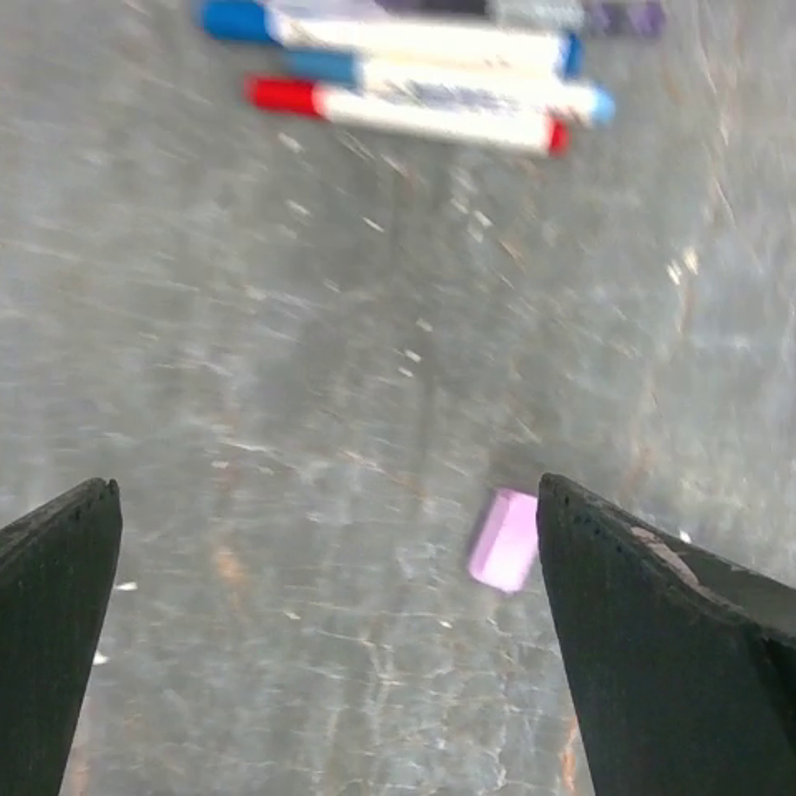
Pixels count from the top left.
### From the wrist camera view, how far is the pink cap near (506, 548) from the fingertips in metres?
0.162 m.

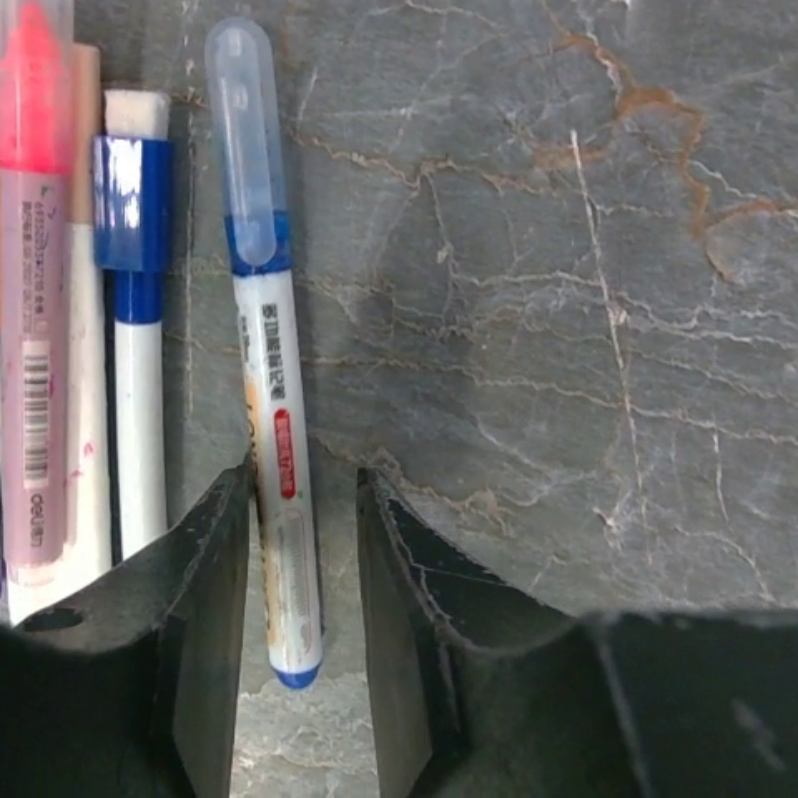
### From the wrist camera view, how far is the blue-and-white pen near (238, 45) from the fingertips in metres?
0.083 m.

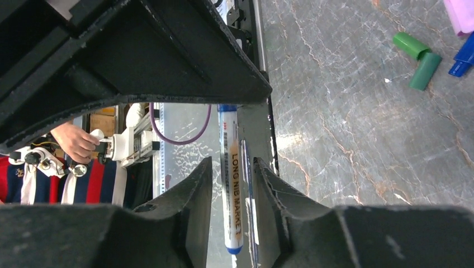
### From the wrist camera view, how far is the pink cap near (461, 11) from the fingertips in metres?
0.205 m.

